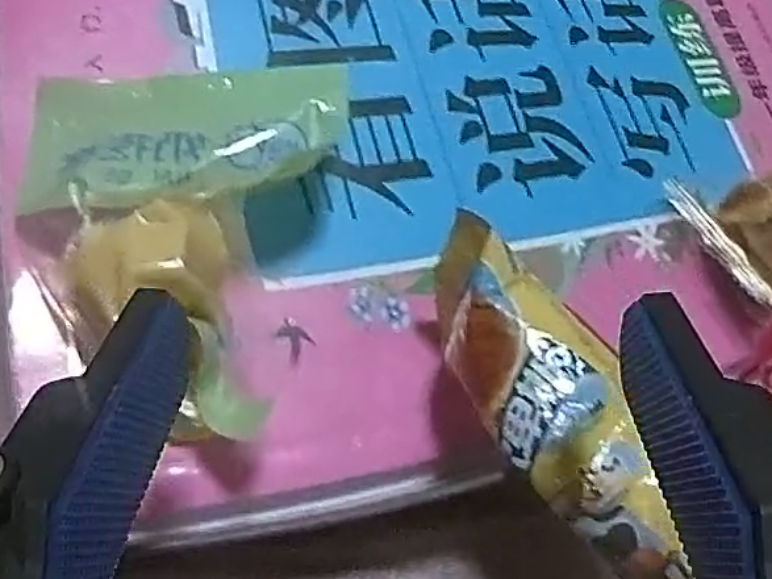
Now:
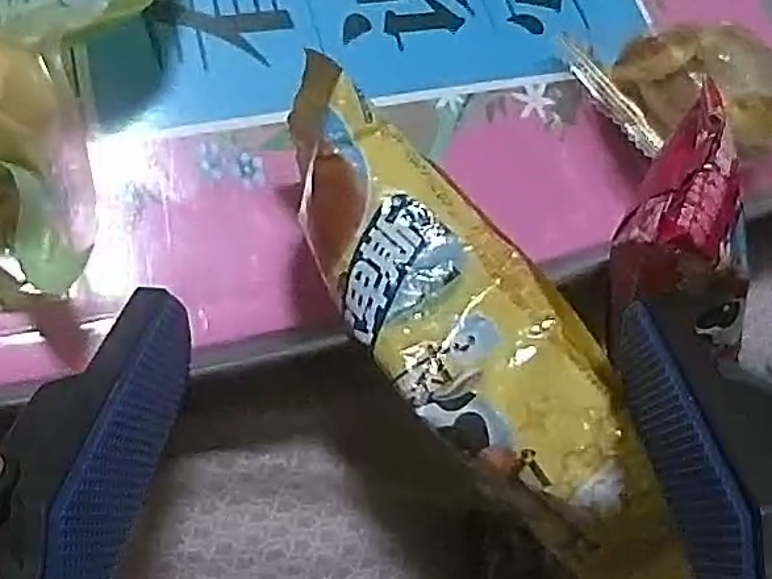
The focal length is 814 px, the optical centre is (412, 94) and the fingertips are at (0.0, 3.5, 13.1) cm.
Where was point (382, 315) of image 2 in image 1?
[537, 443]
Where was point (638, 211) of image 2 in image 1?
[760, 365]
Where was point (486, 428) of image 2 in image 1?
[635, 535]
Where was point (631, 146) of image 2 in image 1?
[738, 288]
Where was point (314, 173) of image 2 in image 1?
[467, 319]
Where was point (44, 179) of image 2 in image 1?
[219, 330]
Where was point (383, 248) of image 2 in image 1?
[536, 385]
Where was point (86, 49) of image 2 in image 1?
[244, 199]
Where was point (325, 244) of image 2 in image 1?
[480, 383]
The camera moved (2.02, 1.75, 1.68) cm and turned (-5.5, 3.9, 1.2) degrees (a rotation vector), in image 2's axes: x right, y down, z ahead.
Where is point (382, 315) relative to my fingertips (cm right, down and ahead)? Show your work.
Match in image 1: (537, 443)
Lens distortion: too large to triangulate
Estimated depth ≈ 12.6 cm
Right of the camera = (x - centre x) × depth / focal length = (382 - 412) × 12.6 / 814 = -0.5 cm
Down from the camera = (y - centre y) × depth / focal length = (315 - 94) × 12.6 / 814 = 3.4 cm
From the fingertips = (right, down, depth) - fingertips = (-0.5, 3.4, 12.6) - (0.0, 3.5, 13.1) = (-0.5, -0.1, -0.5) cm
Between the fingers? yes
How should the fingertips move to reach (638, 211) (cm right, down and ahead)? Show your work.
Match in image 1: (760, 365)
Lens distortion: too large to triangulate
Estimated depth ≈ 13.3 cm
Right of the camera = (x - centre x) × depth / focal length = (638 - 412) × 13.3 / 814 = 3.7 cm
Down from the camera = (y - centre y) × depth / focal length = (211 - 94) × 13.3 / 814 = 1.9 cm
From the fingertips = (right, down, depth) - fingertips = (3.7, 1.9, 13.3) - (0.0, 3.5, 13.1) = (3.7, -1.6, 0.2) cm
Between the fingers? maybe
